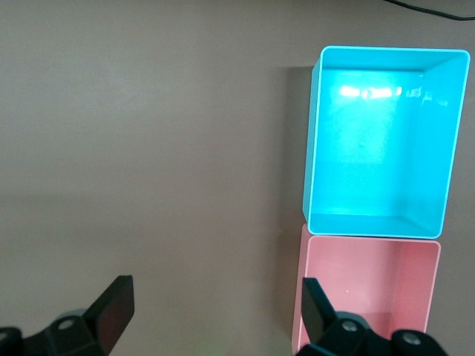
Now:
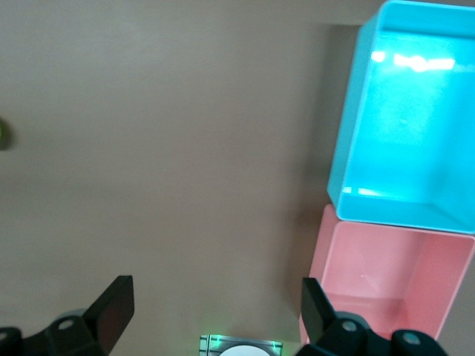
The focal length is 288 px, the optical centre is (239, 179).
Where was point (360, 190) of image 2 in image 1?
[330, 208]
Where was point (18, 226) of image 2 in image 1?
[20, 264]
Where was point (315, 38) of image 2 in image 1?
[276, 79]
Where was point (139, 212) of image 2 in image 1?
[132, 243]
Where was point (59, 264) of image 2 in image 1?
[57, 299]
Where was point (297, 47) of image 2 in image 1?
[261, 88]
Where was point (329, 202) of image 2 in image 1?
[305, 222]
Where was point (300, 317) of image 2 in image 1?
[292, 338]
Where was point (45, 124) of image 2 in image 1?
[47, 168]
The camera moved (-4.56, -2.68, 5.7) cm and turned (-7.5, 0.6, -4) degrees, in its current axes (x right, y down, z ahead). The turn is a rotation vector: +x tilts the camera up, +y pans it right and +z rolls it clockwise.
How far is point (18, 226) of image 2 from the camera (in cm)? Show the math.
In image 1: (20, 264)
Lens distortion: small
With the camera's turn undone = (20, 264) rotated by (7.5, -0.6, 4) degrees = (17, 210)
Shift in y = 210 - 226 = -16 px
Pixels from centre = 210 - 179 = 31 px
Depth = (focal length * move down - pixels from centre * move ahead) / shift = (288 * (-2.68) - 31 * 5.7) / (-16) = (-771.84 - 176.7) / (-16) = -948.54 / (-16) = 59.3 cm
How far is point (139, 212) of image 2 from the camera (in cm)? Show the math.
In image 1: (132, 243)
Lens distortion: small
With the camera's turn undone = (132, 243) rotated by (7.5, -0.6, 4) degrees = (128, 197)
Shift in y = 197 - 212 = -15 px
Pixels from centre = 197 - 179 = 18 px
Depth = (focal length * move down - pixels from centre * move ahead) / shift = (288 * (-2.68) - 18 * 5.7) / (-15) = (-771.84 - 102.6) / (-15) = -874.44 / (-15) = 58.3 cm
